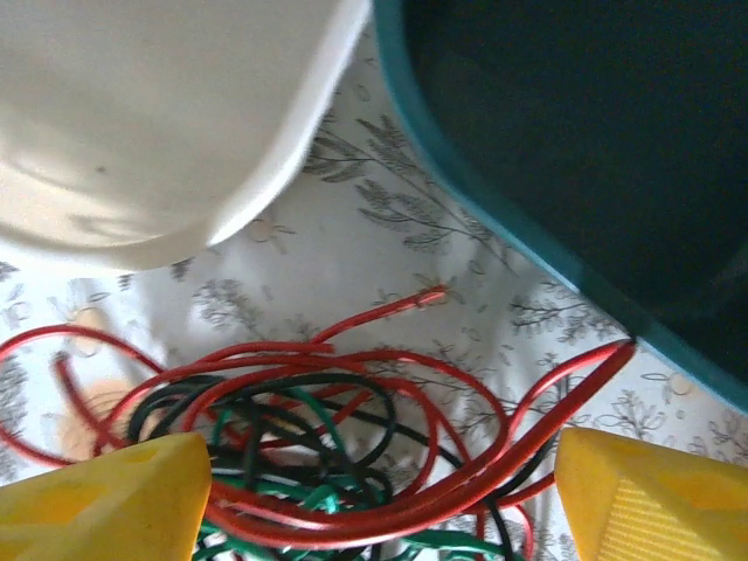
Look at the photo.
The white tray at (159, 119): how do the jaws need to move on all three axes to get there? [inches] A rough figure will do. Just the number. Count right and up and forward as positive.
[-3, 2, 4]
